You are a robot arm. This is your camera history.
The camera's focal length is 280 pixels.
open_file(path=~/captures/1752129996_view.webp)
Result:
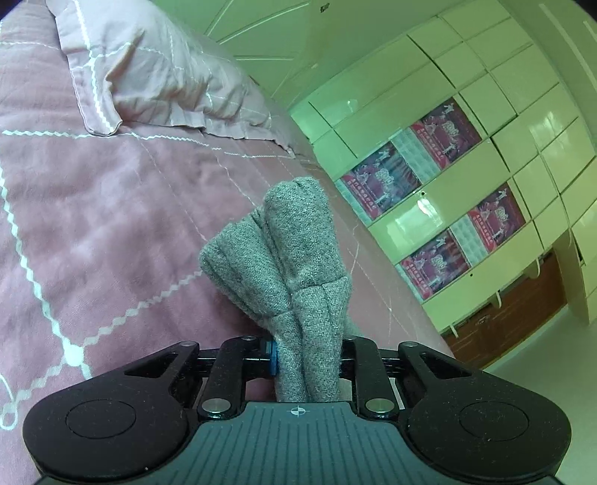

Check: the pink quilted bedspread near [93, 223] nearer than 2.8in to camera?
No
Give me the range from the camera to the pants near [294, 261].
4.3in
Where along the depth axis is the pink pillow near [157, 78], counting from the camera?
8.8in
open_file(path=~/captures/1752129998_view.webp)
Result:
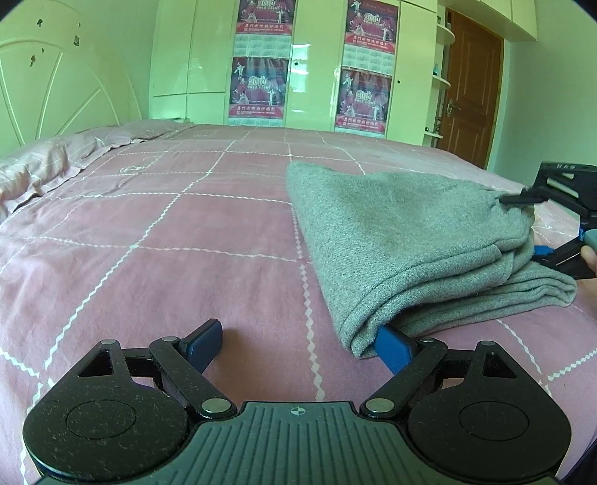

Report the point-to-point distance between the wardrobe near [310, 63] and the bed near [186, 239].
74.2in
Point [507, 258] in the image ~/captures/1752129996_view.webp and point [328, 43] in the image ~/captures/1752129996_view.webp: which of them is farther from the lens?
Point [507, 258] in the image ~/captures/1752129996_view.webp
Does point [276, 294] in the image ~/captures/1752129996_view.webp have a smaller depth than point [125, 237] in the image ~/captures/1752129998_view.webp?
Yes
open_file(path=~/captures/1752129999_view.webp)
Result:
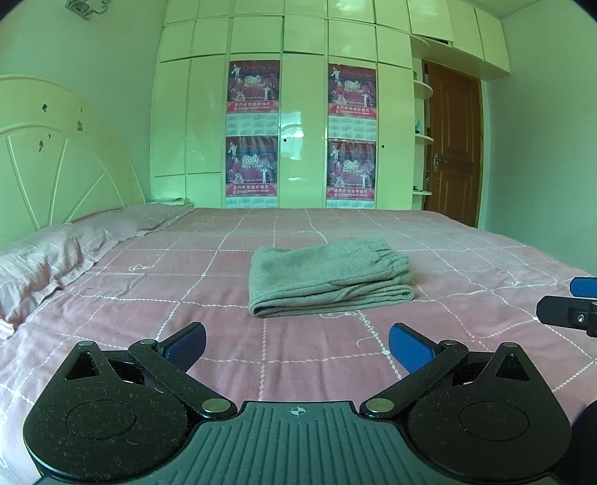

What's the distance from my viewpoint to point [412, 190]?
83.2in
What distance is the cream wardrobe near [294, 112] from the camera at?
72.3in
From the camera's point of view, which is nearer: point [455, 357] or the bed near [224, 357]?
Point [455, 357]
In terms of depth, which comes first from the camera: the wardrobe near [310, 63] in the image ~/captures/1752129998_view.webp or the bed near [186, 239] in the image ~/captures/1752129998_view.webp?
The bed
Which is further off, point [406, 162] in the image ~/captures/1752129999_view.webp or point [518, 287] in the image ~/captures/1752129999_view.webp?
Point [406, 162] in the image ~/captures/1752129999_view.webp
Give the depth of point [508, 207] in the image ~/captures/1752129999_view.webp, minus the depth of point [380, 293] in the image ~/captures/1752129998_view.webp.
84.1in
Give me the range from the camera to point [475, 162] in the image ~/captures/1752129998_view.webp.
94.7in
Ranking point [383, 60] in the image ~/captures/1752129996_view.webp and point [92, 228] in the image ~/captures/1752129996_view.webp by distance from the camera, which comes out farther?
Point [383, 60] in the image ~/captures/1752129996_view.webp
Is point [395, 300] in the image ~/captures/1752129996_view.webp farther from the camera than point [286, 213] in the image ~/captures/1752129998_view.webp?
Yes
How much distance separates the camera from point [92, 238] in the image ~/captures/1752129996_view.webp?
4.8in
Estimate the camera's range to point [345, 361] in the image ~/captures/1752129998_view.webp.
5.6in
